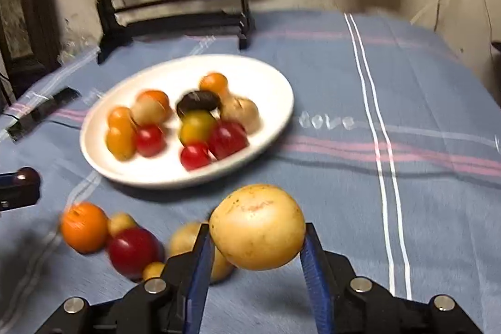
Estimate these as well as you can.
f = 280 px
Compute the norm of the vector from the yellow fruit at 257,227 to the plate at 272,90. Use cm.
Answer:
26.5 cm
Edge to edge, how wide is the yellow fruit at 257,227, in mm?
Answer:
35 mm
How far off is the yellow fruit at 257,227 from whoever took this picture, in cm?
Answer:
10.0 cm
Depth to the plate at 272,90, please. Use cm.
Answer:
34.1 cm
